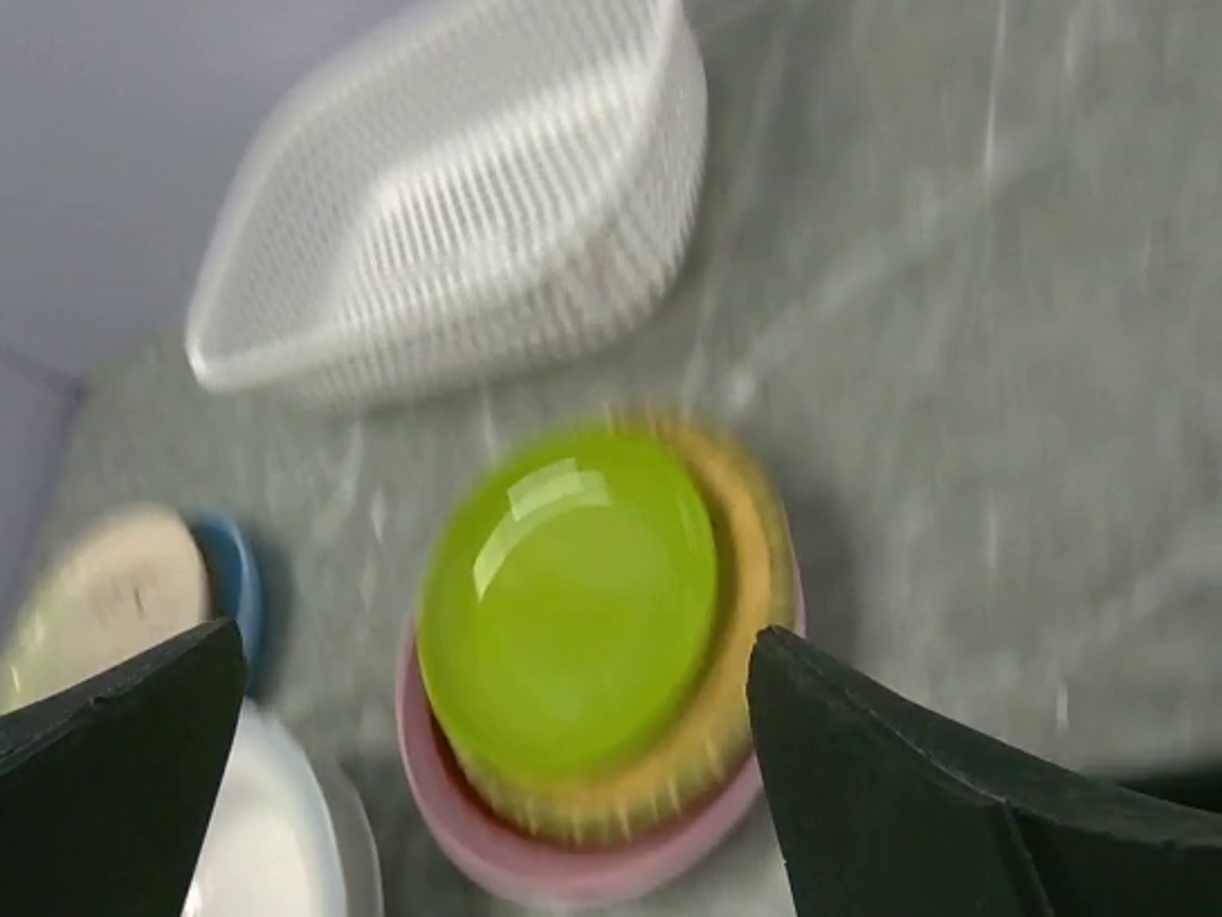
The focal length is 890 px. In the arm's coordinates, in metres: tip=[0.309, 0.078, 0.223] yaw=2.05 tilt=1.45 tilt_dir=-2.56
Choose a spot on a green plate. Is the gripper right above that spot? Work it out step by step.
Green plate: pixel (571, 589)
Going straight down, the gripper lands at: (903, 848)
Error right in the picture: about -0.105 m
Error up in the picture: about 0.114 m
Picture right, in the arm's axes = (cos(yaw), sin(yaw)) = (cos(2.05), sin(2.05)) = (-0.461, 0.887)
Picture up, in the arm's axes = (-sin(yaw), cos(yaw)) = (-0.887, -0.461)
Move = error right * picture right + error up * picture up = -0.105 * (-0.461, 0.887) + 0.114 * (-0.887, -0.461) = (-0.053, -0.146) m
Target = tip + move = (0.309, 0.078) + (-0.053, -0.146) = (0.256, -0.068) m
Distance to move = sqrt((-0.053)^2 + (-0.146)^2) = 0.155 m
Lined up (within 0.02 m)? 0.155 >= 0.02, so no
